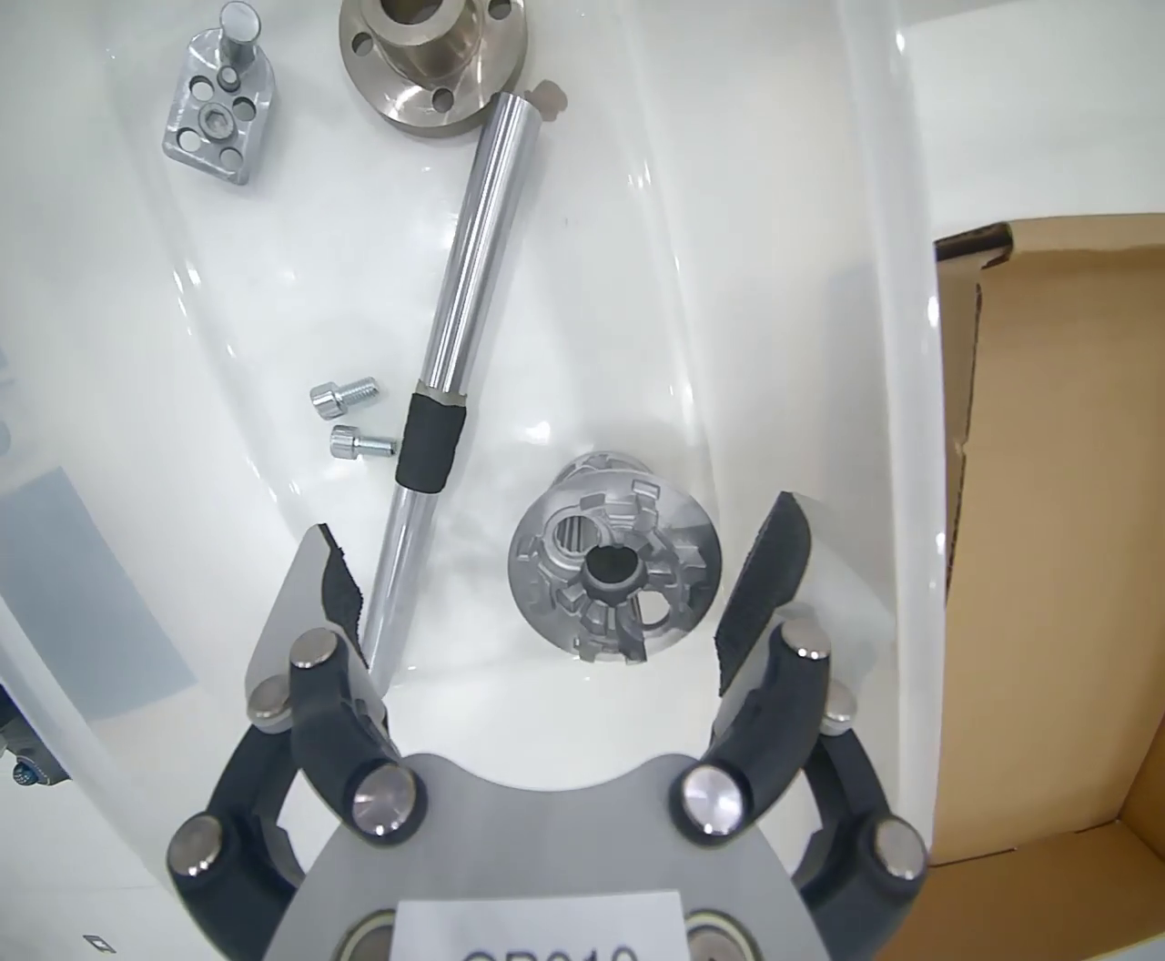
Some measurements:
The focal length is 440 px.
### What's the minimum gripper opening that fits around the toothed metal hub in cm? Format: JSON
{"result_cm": 5.5}

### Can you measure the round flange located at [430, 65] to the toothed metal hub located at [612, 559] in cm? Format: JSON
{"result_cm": 14.9}

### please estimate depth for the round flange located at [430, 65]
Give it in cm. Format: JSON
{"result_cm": 11.8}

